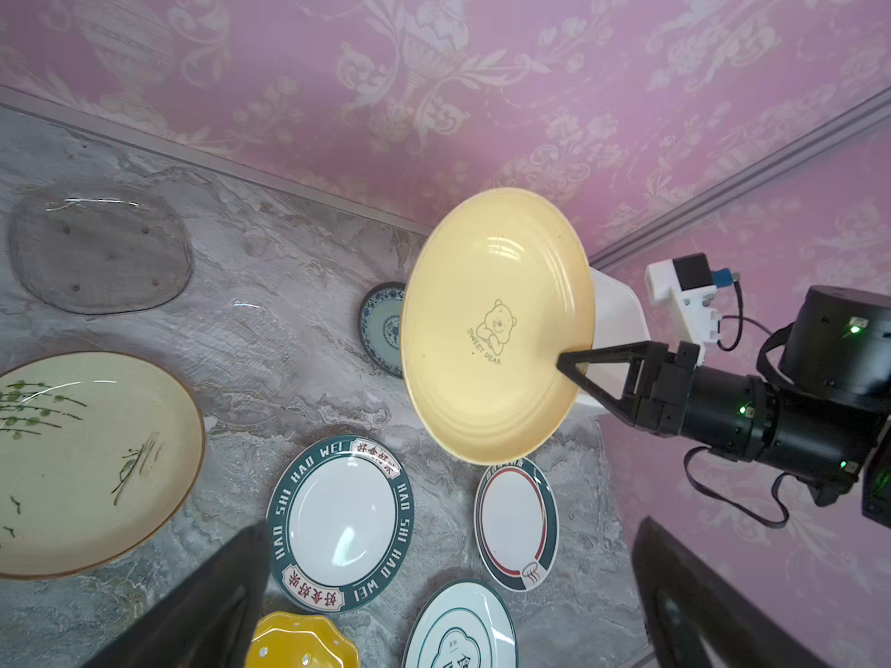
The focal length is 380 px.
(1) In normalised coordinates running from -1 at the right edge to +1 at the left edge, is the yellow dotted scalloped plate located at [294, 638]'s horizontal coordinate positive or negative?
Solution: positive
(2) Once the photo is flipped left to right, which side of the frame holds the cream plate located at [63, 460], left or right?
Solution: right
